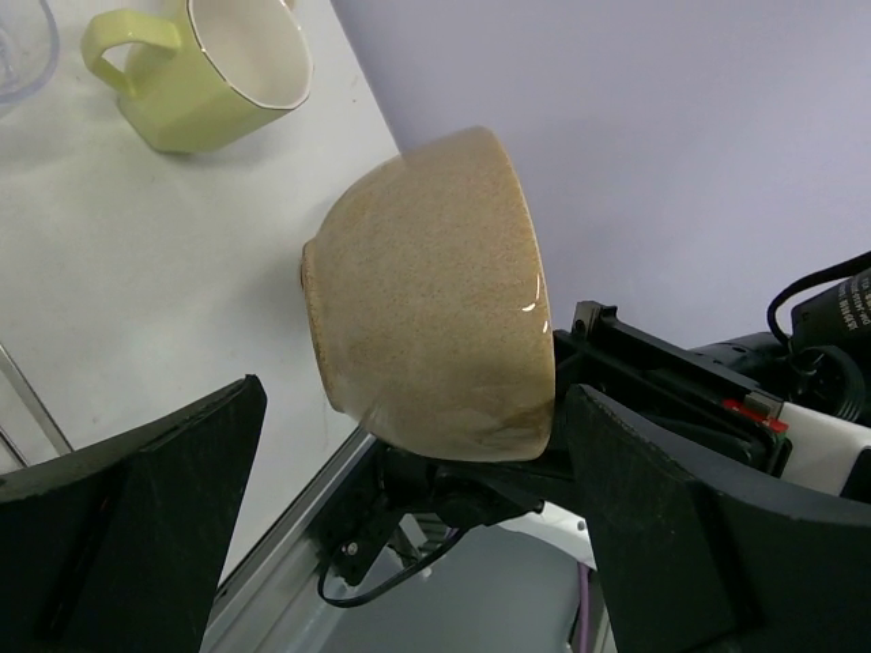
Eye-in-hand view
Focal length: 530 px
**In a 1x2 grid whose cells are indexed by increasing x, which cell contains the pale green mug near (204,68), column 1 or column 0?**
column 0

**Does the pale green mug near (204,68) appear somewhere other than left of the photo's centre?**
no

